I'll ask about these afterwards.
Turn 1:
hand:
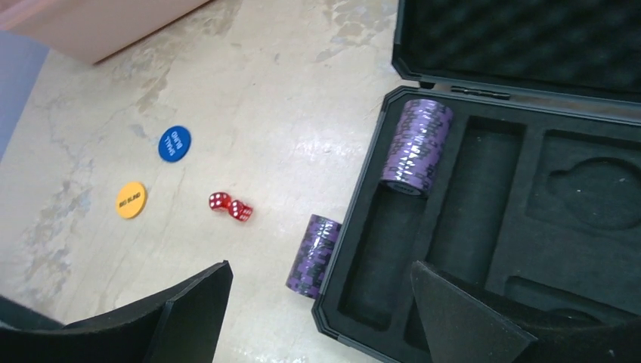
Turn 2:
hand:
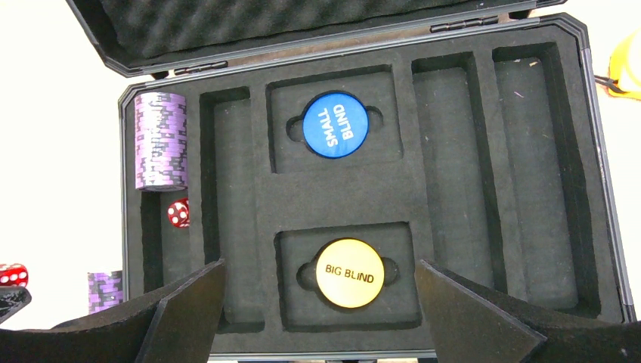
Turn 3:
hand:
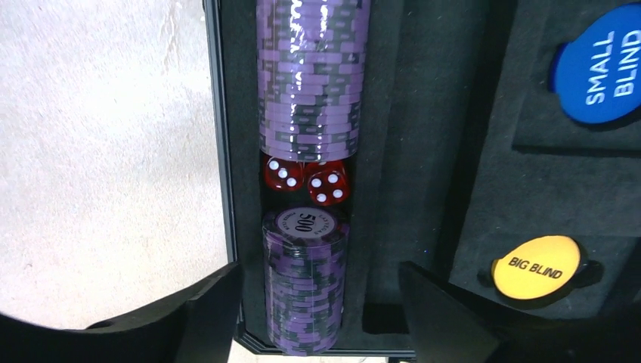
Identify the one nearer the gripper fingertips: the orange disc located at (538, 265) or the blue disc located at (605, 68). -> orange disc
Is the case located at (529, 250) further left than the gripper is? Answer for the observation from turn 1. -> no
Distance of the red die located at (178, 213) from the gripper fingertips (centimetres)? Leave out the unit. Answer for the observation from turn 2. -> 15
